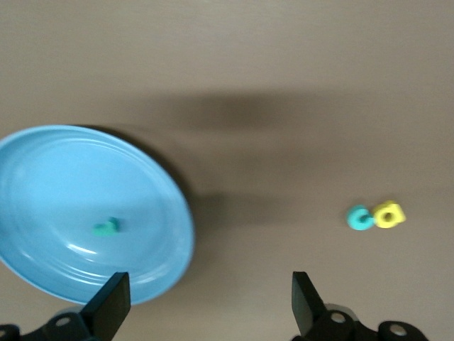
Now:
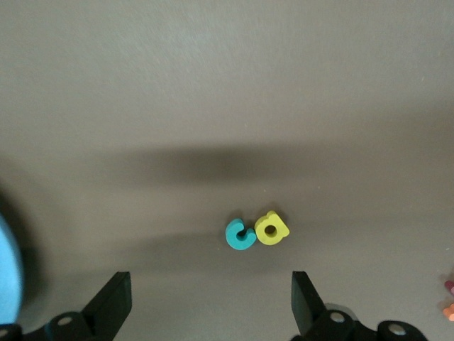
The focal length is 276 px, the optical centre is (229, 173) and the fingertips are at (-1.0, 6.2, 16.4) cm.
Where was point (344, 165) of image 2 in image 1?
out of view
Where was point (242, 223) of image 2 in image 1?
[364, 209]
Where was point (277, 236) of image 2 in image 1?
[394, 221]
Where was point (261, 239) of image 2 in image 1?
[379, 223]
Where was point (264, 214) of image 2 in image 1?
[383, 202]
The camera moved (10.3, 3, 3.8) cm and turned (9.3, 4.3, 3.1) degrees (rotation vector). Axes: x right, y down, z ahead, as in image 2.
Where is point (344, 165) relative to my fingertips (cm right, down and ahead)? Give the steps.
Match in image 1: out of view, so can't triangulate
Depth by eye ≈ 22.5 cm
Right of the camera = (x - centre x) * depth / focal length = (344 - 229) * 22.5 / 276 = 9.4 cm
Down from the camera = (y - centre y) * depth / focal length = (165 - 173) * 22.5 / 276 = -0.7 cm
From the fingertips = (right, down, depth) - fingertips = (9.4, -0.7, 22.5) - (-1.0, 6.2, 16.4) = (10.4, -6.9, 6.1) cm
Between the fingers? no
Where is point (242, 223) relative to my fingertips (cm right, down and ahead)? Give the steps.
Match in image 1: (364, 209)
Lens distortion: small
Corrected for the turn = (364, 209) rotated by (-9.3, -4.3, -3.1) degrees = (346, 247)
Shift in x = 346 - 242 = 104 px
Pixels from centre = 346 - 229 = 117 px
Depth = (focal length * move right - pixels from centre * move ahead) / shift = (276 * 10.3 - 117 * 3.8) / 104 = (2842.8 - 444.6) / 104 = 2398.2 / 104 = 23.1 cm
Right of the camera = (x - centre x) * depth / focal length = (242 - 229) * 23.1 / 276 = 1.1 cm
Down from the camera = (y - centre y) * depth / focal length = (223 - 173) * 23.1 / 276 = 4.2 cm
From the fingertips = (right, down, depth) - fingertips = (1.1, 4.2, 23.1) - (-1.0, 6.2, 16.4) = (2.1, -2.0, 6.7) cm
Between the fingers? no
